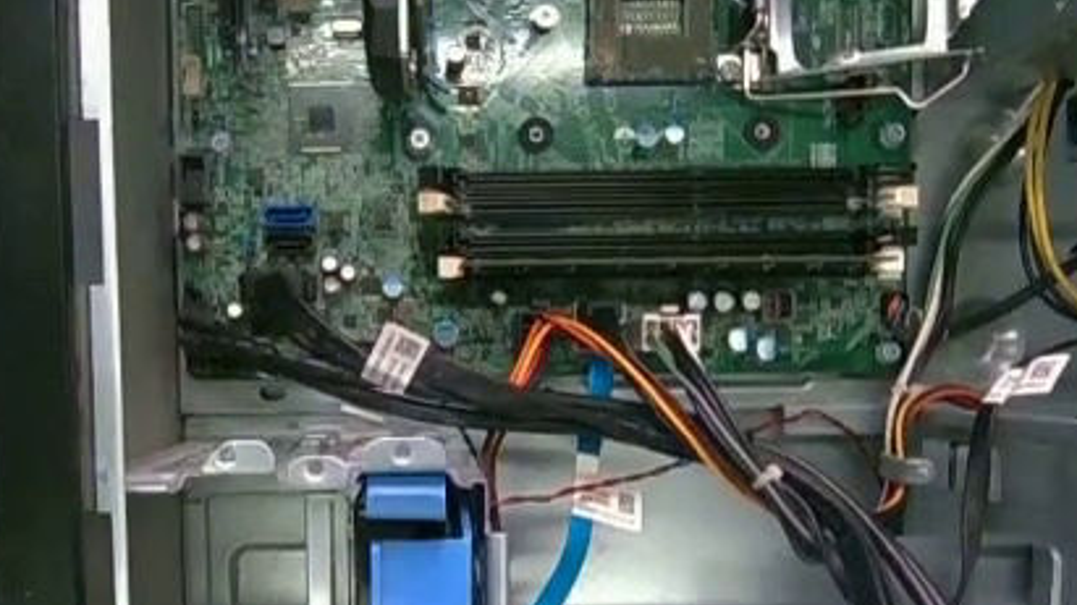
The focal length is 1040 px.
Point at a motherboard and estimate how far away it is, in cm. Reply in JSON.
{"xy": [517, 61], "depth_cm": 34.5}
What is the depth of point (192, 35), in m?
0.345
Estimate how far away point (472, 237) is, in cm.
34.1
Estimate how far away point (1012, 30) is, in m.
0.298
